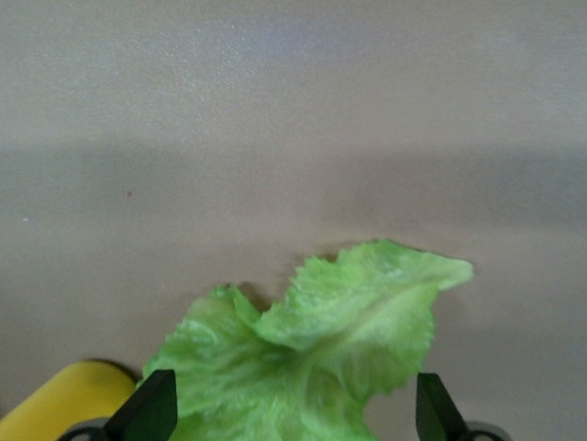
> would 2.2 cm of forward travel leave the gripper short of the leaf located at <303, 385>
No
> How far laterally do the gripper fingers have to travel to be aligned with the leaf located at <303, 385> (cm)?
Right: 0.1 cm
